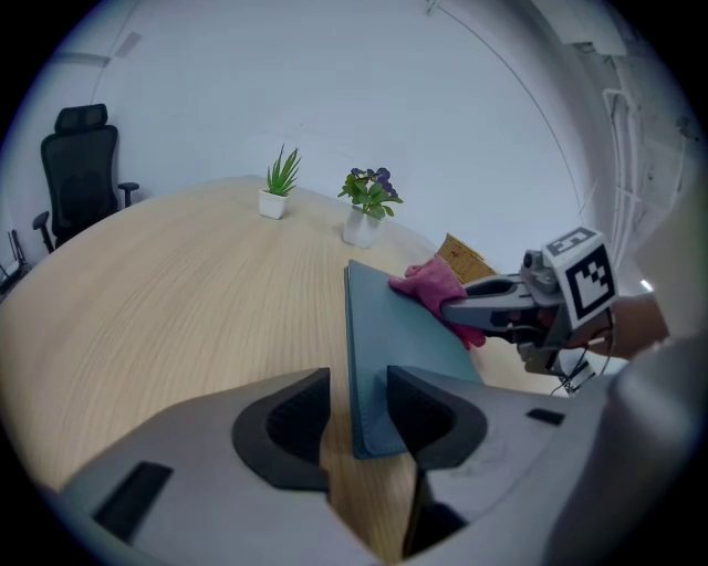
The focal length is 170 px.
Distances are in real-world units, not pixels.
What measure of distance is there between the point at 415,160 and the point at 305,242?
0.85 meters

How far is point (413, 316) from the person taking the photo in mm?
195

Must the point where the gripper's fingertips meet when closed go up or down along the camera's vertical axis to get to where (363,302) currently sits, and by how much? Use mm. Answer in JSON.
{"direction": "up", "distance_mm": 31}

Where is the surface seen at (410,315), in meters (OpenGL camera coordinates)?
(0.068, -0.041, -0.194)

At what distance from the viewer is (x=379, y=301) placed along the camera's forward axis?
195 mm

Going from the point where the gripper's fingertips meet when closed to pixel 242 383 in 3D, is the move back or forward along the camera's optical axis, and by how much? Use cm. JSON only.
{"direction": "back", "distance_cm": 2.5}

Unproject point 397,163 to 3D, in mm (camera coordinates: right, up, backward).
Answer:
(225, 619, -746)

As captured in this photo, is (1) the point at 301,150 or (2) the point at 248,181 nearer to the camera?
(2) the point at 248,181

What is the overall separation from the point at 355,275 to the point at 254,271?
12.3 cm

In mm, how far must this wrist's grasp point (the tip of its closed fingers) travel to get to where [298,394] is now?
57

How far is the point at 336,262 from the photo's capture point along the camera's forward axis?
0.26 m

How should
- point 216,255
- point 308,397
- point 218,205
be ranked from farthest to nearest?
point 218,205, point 216,255, point 308,397

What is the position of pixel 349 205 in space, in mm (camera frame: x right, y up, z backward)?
(-27, 376, -772)

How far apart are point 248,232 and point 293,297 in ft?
0.50

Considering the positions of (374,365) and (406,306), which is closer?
(374,365)

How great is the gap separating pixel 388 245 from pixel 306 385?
16.31 inches

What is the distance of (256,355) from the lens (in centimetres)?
10.4

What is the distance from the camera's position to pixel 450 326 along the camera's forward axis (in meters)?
0.21

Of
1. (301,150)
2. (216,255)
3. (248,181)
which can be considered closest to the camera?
(216,255)

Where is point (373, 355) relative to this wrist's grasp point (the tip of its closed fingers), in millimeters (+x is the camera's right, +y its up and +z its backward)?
(8, -10, -24)

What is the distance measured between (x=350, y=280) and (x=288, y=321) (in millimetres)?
94

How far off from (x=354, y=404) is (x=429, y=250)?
0.68m

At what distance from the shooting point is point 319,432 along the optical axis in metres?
0.08

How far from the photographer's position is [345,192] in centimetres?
27.1

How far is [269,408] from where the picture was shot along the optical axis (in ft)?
0.16

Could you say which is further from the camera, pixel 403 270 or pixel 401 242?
pixel 401 242

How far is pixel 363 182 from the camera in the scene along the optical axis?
26.5 cm
